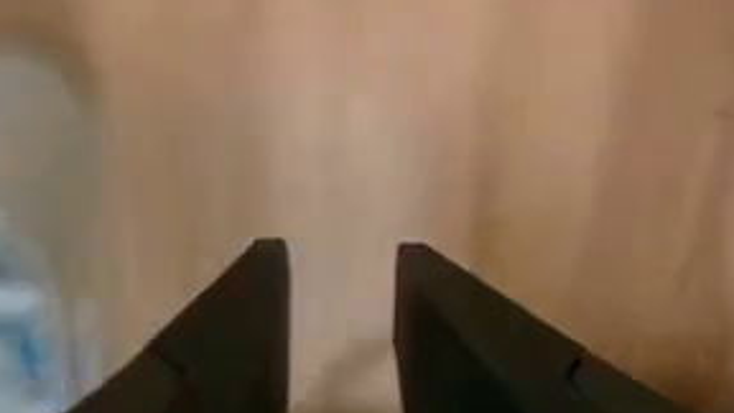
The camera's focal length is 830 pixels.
What's the distance to the surface at 533,54 from the camera position?
Answer: ~20.1 cm
What is the distance between the camera and the surface at 707,189?
Answer: ~22.3 cm
How far off is the surface at 11,67 from whoever took this picture?
Answer: ~18.9 cm
How far away from the viewer does the surface at 332,197 sit?
Answer: ~21.4 cm
How far into the scene is the surface at 113,169, counting from the camera?
Answer: ~20.4 cm
